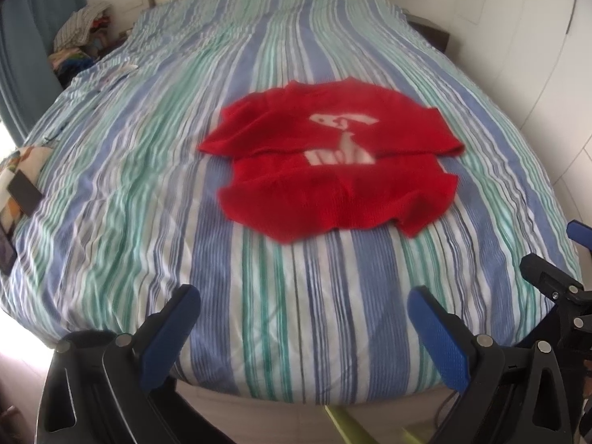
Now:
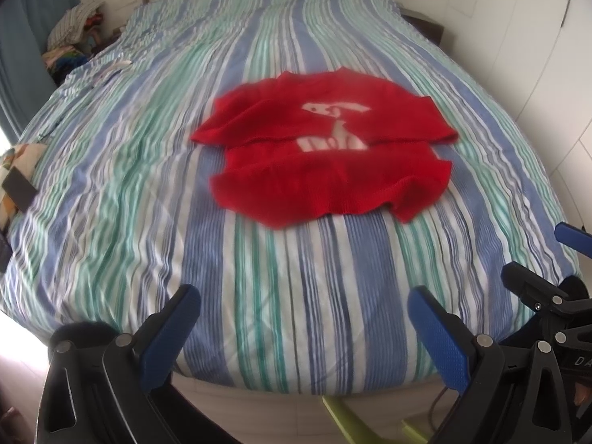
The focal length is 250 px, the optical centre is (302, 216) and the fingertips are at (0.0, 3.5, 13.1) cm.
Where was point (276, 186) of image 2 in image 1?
[284, 199]
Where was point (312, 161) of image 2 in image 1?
[319, 174]
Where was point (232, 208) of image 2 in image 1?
[239, 221]
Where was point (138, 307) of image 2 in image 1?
[145, 317]
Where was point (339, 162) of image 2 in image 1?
[347, 176]
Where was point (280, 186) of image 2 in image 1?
[288, 200]
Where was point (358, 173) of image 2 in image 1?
[366, 187]
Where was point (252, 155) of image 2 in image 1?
[259, 167]
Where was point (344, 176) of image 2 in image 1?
[351, 190]
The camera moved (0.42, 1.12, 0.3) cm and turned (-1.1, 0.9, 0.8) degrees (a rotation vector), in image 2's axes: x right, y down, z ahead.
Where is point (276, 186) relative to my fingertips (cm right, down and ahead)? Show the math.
Match in image 1: (284, 199)
Lens distortion: small
Without the rotation = (284, 199) rotated by (1.1, -0.9, -0.8) degrees = (280, 194)
Shift in y = 194 - 186 = 8 px, too small to triangulate
Depth ≈ 31.2 cm
Right of the camera = (x - centre x) × depth / focal length = (276 - 302) × 31.2 / 250 = -3.2 cm
Down from the camera = (y - centre y) × depth / focal length = (186 - 216) × 31.2 / 250 = -3.7 cm
From the fingertips = (right, down, depth) - fingertips = (-3.2, -3.7, 31.2) - (0.0, 3.5, 13.1) = (-3.2, -7.2, 18.1) cm
Between the fingers? no
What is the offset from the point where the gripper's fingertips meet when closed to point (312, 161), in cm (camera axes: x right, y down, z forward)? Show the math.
Match in image 1: (319, 174)
Lens distortion: small
Without the rotation = (319, 174) rotated by (1.1, -0.9, -0.8) degrees = (314, 169)
Shift in y = 169 - 161 = 8 px, too small to triangulate
Depth ≈ 32.8 cm
Right of the camera ≈ 1.3 cm
Down from the camera ≈ -7.4 cm
From the fingertips = (right, down, depth) - fingertips = (1.3, -7.4, 32.8) - (0.0, 3.5, 13.1) = (1.3, -10.9, 19.7) cm
Between the fingers? no
